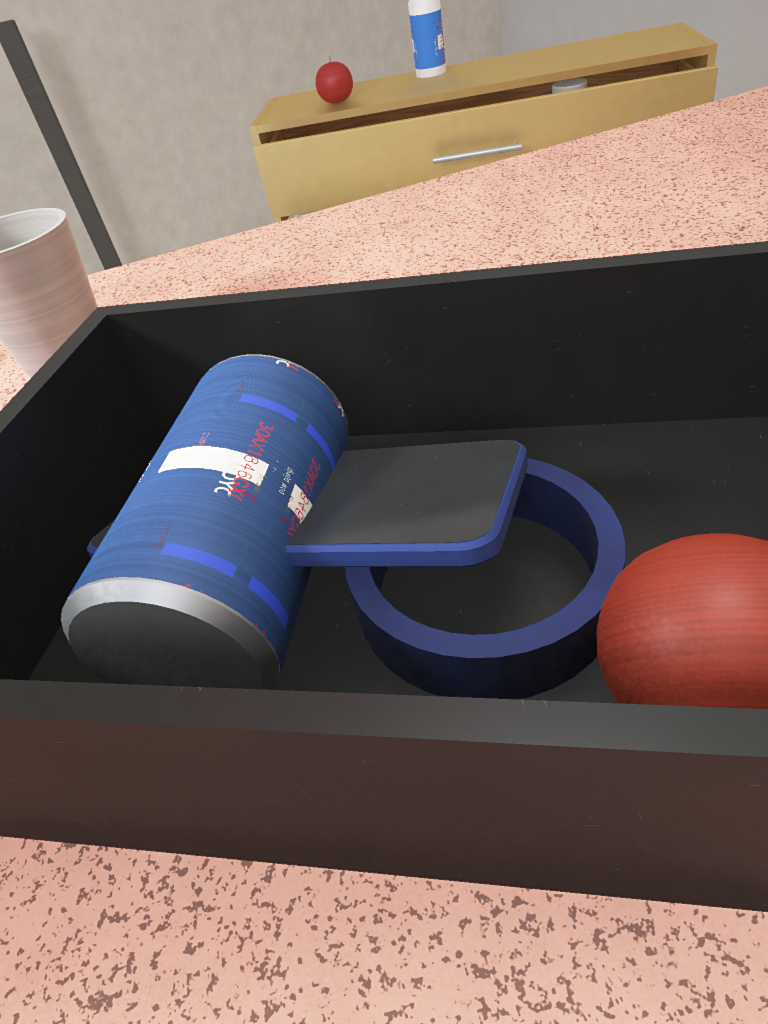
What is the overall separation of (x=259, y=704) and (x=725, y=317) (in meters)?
0.226

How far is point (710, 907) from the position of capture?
162 mm

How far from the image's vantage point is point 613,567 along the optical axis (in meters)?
0.208

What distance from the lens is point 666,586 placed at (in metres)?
0.161

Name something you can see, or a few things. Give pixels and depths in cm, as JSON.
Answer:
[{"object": "cup", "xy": [40, 285], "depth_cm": 36.0}, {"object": "can", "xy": [212, 536], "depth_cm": 19.3}]

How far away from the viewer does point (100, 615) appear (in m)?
0.186

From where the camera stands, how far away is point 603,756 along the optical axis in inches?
4.74

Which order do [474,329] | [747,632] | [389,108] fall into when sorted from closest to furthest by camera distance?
[747,632], [474,329], [389,108]

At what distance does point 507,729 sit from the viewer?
0.124 m

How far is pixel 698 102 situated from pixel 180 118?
7.220ft

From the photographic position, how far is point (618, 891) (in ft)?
0.539

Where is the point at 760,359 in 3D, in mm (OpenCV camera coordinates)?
(149, -60, 266)

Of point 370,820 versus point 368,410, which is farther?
point 368,410

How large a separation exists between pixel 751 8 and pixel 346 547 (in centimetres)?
351.1

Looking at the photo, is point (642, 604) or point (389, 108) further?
point (389, 108)

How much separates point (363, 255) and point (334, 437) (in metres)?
0.279

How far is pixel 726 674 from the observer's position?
5.85 inches

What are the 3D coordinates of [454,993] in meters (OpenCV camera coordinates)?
(0.017, 0.113, 0.159)
